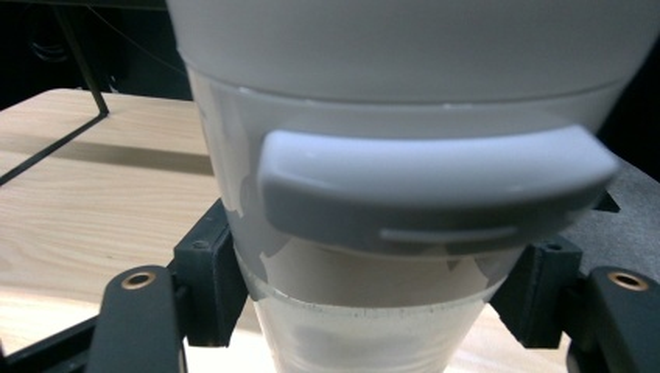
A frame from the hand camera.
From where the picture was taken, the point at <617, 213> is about 1288 millimetres away.
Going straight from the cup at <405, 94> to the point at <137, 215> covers 373 millimetres.
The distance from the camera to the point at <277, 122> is 47 millimetres.
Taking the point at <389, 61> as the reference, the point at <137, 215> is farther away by 309 millimetres.
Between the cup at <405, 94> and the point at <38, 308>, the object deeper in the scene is the point at <38, 308>.
